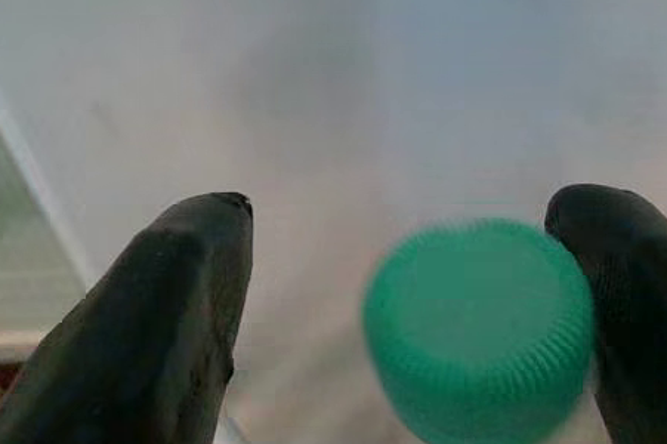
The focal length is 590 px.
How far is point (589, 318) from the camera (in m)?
0.079
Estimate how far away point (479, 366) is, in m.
0.075
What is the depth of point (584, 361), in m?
0.077
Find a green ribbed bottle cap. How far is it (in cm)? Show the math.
Location: (476, 333)
Edge pixels: (372, 356), (592, 326)
Span in the image = √((592 - 372)² + (356 - 326)²) = 222 px
True span ≈ 3.0 cm
Distance from the camera = focal length × true span / span in the image = 590 × 3.0 / 222 = 8.0 cm
